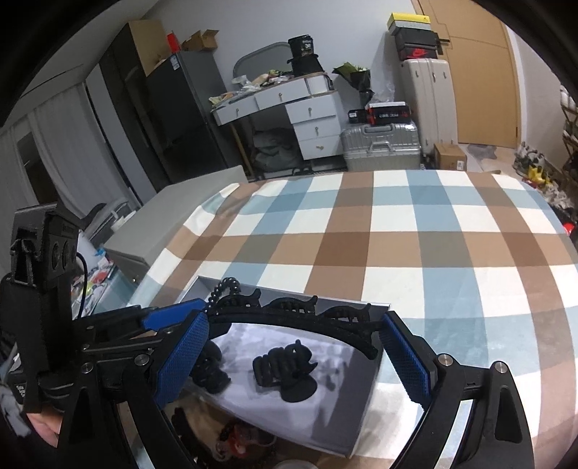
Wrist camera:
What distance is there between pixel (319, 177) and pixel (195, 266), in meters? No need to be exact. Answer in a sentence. The real-world distance between pixel (319, 177) and pixel (195, 266) is approximately 0.30 meters.
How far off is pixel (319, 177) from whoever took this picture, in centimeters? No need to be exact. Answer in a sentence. The estimated depth of pixel (319, 177) from the camera is 45 centimeters.
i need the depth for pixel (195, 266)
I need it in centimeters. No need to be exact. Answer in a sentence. The z-distance from the camera to pixel (195, 266) is 34 centimeters.
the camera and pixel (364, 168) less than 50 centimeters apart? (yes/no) No.
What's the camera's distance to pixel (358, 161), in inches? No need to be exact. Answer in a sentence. From where the picture was taken, pixel (358, 161) is about 48 inches away.
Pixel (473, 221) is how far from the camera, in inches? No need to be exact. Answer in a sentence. Measured from the camera, pixel (473, 221) is 9 inches away.
